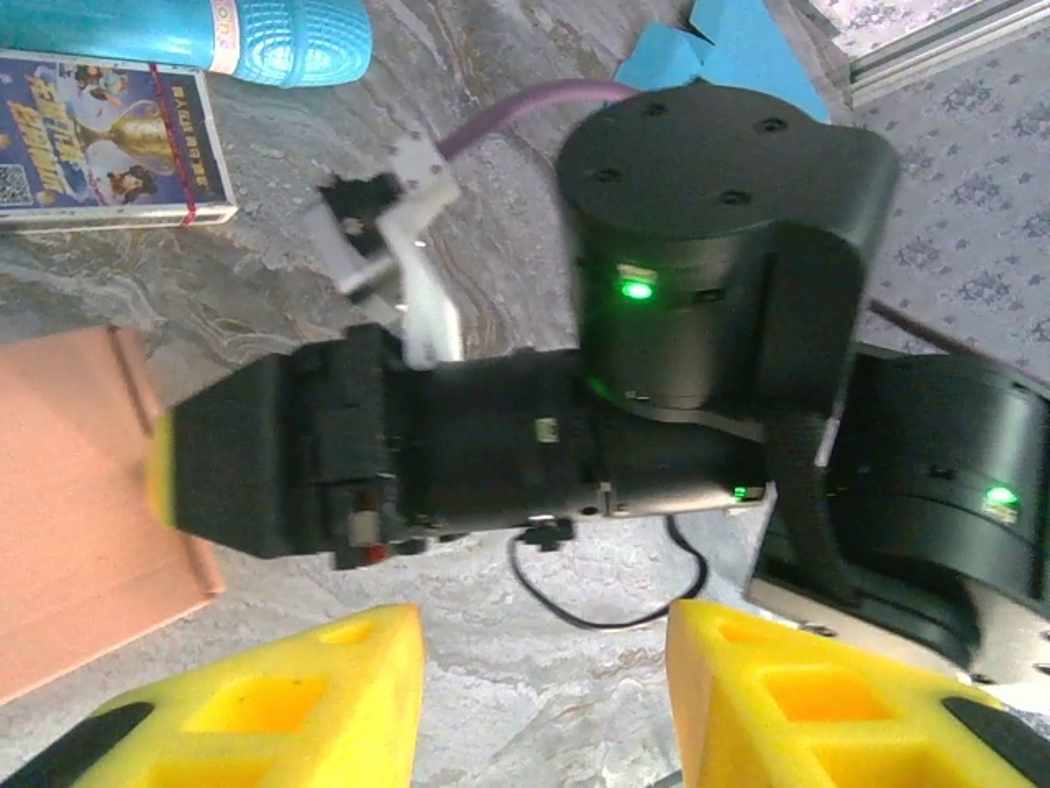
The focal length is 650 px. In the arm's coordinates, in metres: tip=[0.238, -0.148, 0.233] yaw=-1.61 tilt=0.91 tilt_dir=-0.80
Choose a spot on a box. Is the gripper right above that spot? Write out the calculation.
Box: at (107, 140)
Going straight down, the gripper lands at: (177, 548)
Gap right in the image ≈ -0.041 m
Gap up in the image ≈ 0.152 m
Image right, in the arm's axes = (cos(yaw), sin(yaw)) = (cos(-1.61), sin(-1.61)) = (-0.039, -0.999)
Image up, in the arm's axes = (-sin(yaw), cos(yaw)) = (0.999, -0.039)
Move = gap right * image right + gap up * image up = -0.041 * (-0.039, -0.999) + 0.152 * (0.999, -0.039) = (0.153, 0.035) m
New position = tip + move = (0.238, -0.148) + (0.153, 0.035) = (0.391, -0.113) m
Length of the move = sqrt(0.153^2 + 0.035^2) = 0.157 m
Lined up (within 0.02 m)? 0.157 >= 0.02, so no
